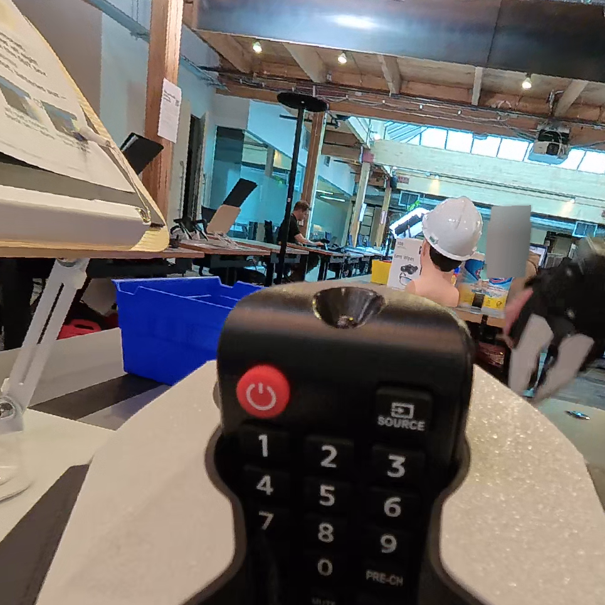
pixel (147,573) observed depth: 7 centimeters
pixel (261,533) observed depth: 9 centimeters
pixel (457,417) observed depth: 8 centimeters
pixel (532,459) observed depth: 8 centimeters
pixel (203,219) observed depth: 490 centimeters
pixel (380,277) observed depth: 239 centimeters
